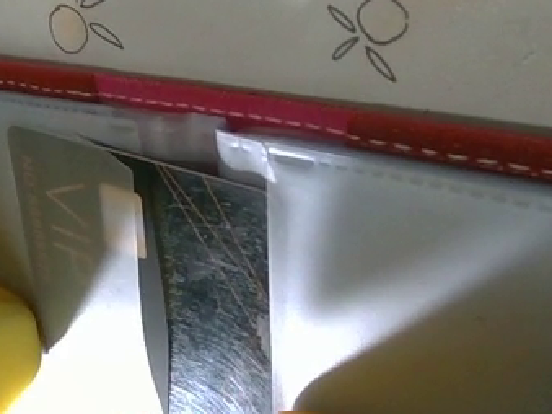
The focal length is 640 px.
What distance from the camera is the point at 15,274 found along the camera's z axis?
0.125 metres

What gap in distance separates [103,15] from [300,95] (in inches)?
1.36

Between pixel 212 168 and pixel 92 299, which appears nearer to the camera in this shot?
pixel 212 168

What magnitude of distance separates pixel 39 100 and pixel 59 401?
71 mm

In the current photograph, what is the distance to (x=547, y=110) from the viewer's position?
2.68 inches

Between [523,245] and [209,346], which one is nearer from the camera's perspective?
[523,245]

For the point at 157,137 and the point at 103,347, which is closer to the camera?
the point at 157,137

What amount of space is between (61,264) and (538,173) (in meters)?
0.083

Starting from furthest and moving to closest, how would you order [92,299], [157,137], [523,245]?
[92,299], [157,137], [523,245]

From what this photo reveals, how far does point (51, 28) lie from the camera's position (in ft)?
0.329

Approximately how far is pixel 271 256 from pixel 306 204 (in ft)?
0.035

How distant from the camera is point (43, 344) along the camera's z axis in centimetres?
13.1

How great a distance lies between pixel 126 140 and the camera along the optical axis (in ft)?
0.316

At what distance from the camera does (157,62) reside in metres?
0.092

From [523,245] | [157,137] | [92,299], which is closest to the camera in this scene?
[523,245]

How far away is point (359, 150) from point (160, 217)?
3.5cm

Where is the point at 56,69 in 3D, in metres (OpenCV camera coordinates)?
(-0.037, -0.023, 0.102)

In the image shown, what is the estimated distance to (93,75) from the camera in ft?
0.322

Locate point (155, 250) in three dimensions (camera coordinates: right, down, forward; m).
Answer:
(-0.019, 0.007, 0.101)

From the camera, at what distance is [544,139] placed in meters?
0.069

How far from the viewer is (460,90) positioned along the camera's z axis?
0.236ft

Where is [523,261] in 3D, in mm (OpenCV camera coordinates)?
(27, 6, 72)
